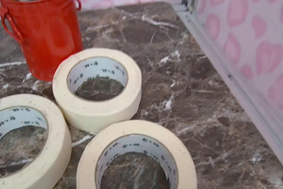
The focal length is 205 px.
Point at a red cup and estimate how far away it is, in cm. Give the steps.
Location: (52, 34)
Edge pixels: (9, 34), (78, 22)
Apparent size = √((78 - 9)² + (34 - 22)²) = 70 px
Actual size ≈ 8.7 cm
Depth = focal length · actual size / apparent size = 205 · 8.7 / 70 = 25.5 cm
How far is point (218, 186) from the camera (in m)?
0.228
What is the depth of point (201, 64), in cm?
34.6
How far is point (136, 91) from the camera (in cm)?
25.8
